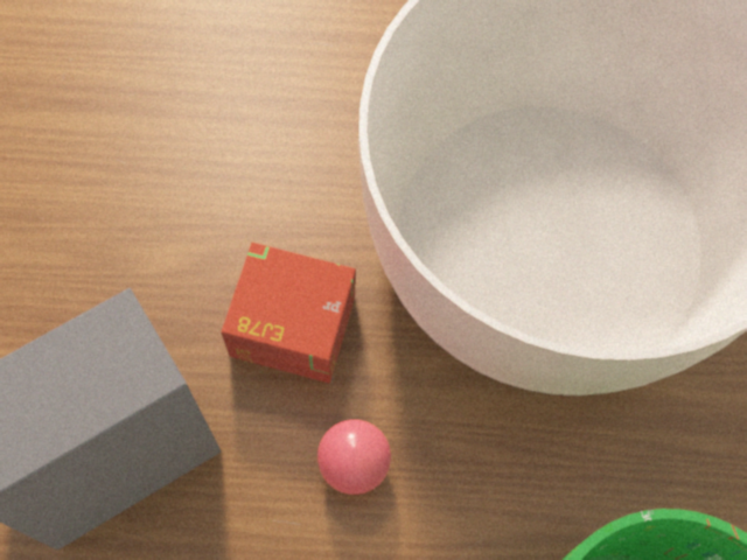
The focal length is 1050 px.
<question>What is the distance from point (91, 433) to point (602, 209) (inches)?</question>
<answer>13.5</answer>
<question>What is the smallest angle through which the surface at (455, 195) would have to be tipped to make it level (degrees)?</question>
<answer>0</answer>
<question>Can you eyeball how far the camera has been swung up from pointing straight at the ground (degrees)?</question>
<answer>21</answer>
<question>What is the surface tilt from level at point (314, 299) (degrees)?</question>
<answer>0</answer>
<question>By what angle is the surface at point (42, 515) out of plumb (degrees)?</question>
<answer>0</answer>
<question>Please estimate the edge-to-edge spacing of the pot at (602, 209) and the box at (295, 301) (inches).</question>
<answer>0.6</answer>
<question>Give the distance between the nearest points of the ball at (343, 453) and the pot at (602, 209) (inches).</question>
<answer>2.2</answer>
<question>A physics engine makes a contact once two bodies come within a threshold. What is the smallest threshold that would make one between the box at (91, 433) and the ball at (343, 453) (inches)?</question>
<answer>2.1</answer>
